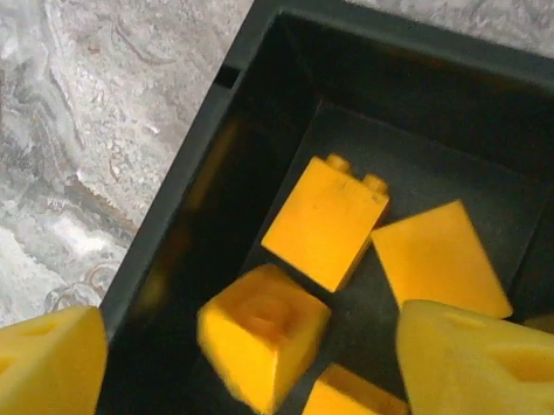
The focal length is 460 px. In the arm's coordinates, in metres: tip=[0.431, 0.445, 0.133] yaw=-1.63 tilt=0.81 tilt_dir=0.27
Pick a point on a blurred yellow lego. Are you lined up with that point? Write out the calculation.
Blurred yellow lego: at (262, 333)
Where the gripper would land if it went straight down: (325, 313)
Error right in the image ≈ -0.017 m
Error up in the image ≈ -0.006 m
Image right, in the arm's axes = (cos(yaw), sin(yaw)) = (cos(-1.63), sin(-1.63)) = (-0.059, -0.998)
Image up, in the arm's axes = (-sin(yaw), cos(yaw)) = (0.998, -0.059)
Move = error right × image right + error up × image up = -0.017 × (-0.059, -0.998) + (-0.006) × (0.998, -0.059) = (-0.005, 0.017) m
Target = tip + move = (0.431, 0.445) + (-0.005, 0.017) = (0.426, 0.462) m
Distance to move = √((-0.005)² + 0.017²) = 0.018 m
Lined up (within 0.02 m)? 0.018 < 0.02, so yes
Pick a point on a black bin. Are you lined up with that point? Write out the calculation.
Black bin: at (221, 105)
Where the gripper would land if it went straight down: (325, 313)
Error right in the image ≈ -0.016 m
Error up in the image ≈ 0.061 m
Image right, in the arm's axes = (cos(yaw), sin(yaw)) = (cos(-1.63), sin(-1.63)) = (-0.059, -0.998)
Image up, in the arm's axes = (-sin(yaw), cos(yaw)) = (0.998, -0.059)
Move = error right × image right + error up × image up = -0.016 × (-0.059, -0.998) + 0.061 × (0.998, -0.059) = (0.062, 0.012) m
Target = tip + move = (0.431, 0.445) + (0.062, 0.012) = (0.493, 0.457) m
Distance to move = √(0.062² + 0.012²) = 0.063 m
Lined up (within 0.02 m)? 0.063 ≥ 0.02, so no
